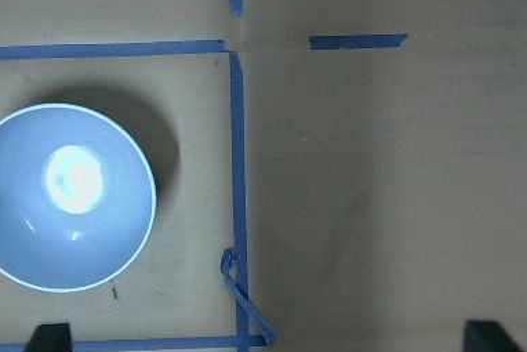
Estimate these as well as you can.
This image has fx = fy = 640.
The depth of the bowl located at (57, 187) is 49.2 centimetres.
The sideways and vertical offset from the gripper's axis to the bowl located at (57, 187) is 14.0 centimetres to the left and 4.5 centimetres down.
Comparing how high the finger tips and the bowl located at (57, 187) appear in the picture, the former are lower.
